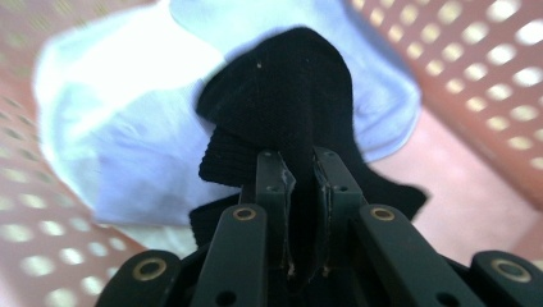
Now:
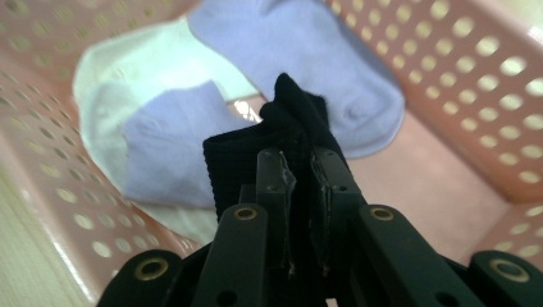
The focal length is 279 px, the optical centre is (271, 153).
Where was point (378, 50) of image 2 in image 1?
[391, 36]
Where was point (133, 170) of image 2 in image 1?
[107, 188]
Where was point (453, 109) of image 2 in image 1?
[478, 105]
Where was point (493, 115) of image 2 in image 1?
[531, 114]
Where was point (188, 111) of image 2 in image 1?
[171, 114]
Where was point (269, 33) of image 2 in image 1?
[263, 19]
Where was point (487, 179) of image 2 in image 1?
[514, 184]
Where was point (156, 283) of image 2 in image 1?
on the gripper
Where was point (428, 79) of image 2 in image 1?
[450, 71]
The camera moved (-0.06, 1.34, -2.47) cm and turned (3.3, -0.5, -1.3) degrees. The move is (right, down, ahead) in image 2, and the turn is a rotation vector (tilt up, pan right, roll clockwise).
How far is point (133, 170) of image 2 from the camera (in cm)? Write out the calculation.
In image 1: (107, 188)
Lens distortion: small
Corrected for the turn = (107, 188) rotated by (-3.3, 0.5, 1.3) degrees = (108, 201)
Parallax in y = 201 - 170 = 31 px
Pixels from centre = 201 - 153 = 48 px
Depth = (focal length * move down - pixels from centre * move ahead) / parallax = (279 * 1.34 - 48 * (-2.47)) / 31 = (373.86 - (-118.56)) / 31 = 492.42 / 31 = 15.9 cm
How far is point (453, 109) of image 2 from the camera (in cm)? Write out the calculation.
In image 1: (478, 105)
Lens distortion: small
Corrected for the turn = (478, 105) rotated by (-3.3, 0.5, 1.3) degrees = (481, 126)
Parallax in x = 481 - 453 = 28 px
Pixels from centre = 481 - 271 = 210 px
Depth = (focal length * move right - pixels from centre * move ahead) / parallax = (279 * (-0.06) - 210 * (-2.47)) / 28 = (-16.74 - (-518.7)) / 28 = 501.96 / 28 = 17.9 cm
